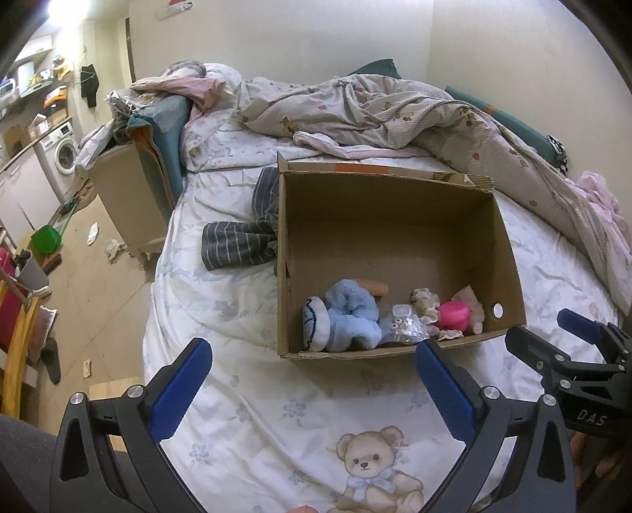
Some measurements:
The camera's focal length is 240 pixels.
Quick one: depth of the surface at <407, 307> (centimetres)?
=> ~27.0cm.
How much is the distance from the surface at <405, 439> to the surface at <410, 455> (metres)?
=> ~0.021m.
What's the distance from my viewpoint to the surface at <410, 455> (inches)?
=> ~7.5in.
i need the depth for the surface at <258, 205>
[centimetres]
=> ~41.9cm.
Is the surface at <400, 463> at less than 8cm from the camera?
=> No.
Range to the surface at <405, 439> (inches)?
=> ~8.0in.
